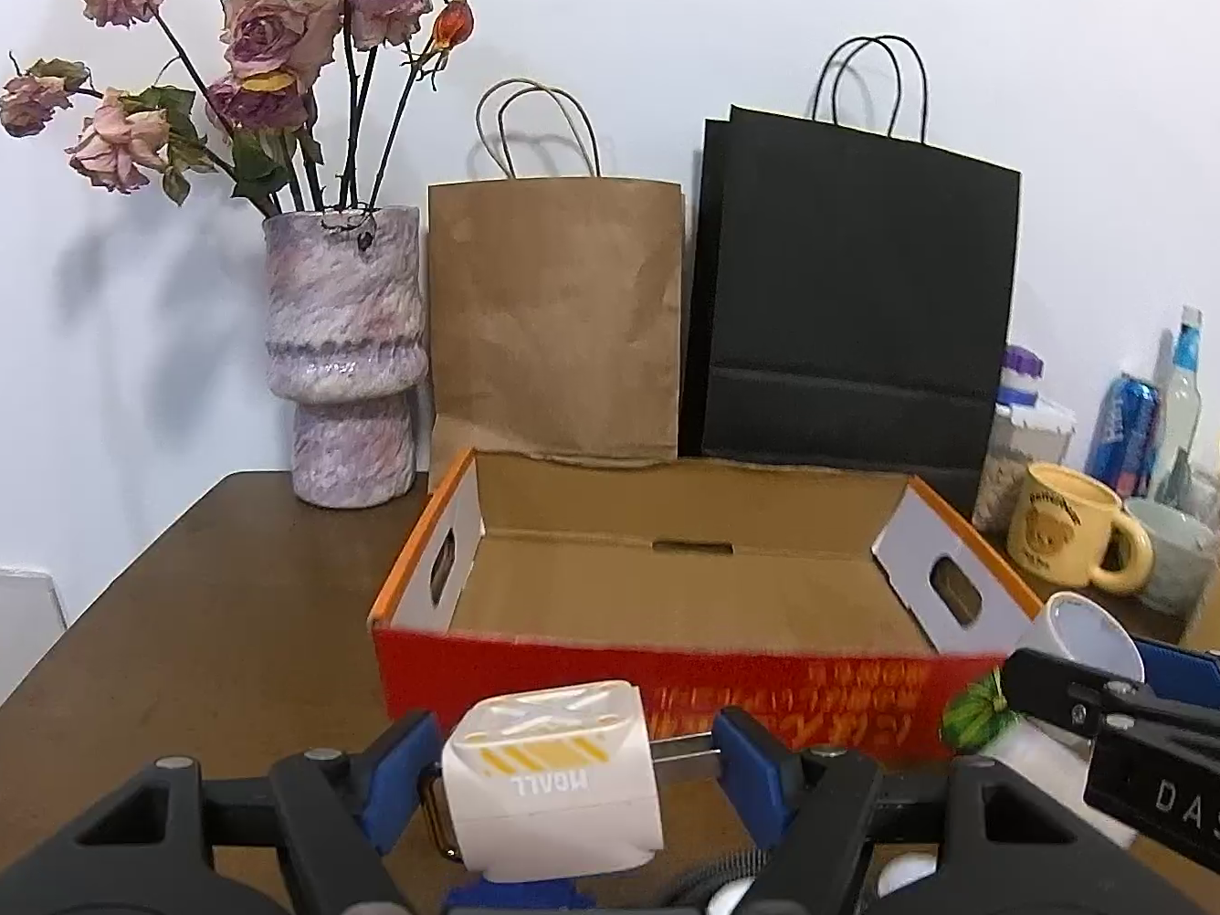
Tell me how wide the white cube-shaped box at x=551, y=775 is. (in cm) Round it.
4 centimetres
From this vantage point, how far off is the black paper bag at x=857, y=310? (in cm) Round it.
47 centimetres
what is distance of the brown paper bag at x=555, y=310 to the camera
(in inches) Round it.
20 inches
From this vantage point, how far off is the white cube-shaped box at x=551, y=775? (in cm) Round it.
12 centimetres
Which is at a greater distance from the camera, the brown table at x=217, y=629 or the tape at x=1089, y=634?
the brown table
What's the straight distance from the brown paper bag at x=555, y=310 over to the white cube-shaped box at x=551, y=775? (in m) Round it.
0.46 metres
